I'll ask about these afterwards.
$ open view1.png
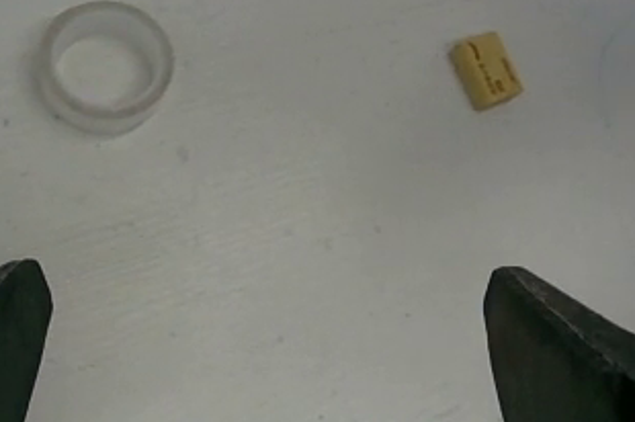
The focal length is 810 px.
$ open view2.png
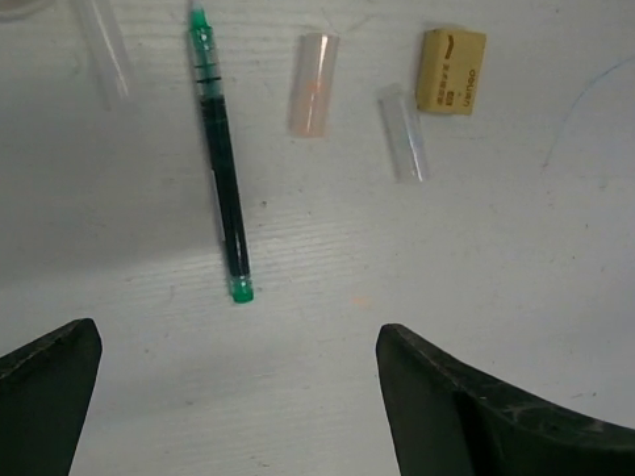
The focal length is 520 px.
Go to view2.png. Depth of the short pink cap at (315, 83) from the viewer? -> 20.9 cm
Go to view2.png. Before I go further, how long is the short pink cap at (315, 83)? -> 4.0 cm
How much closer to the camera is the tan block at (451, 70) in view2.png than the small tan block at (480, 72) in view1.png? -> 16.2 cm
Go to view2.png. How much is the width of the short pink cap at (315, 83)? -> 1.7 cm
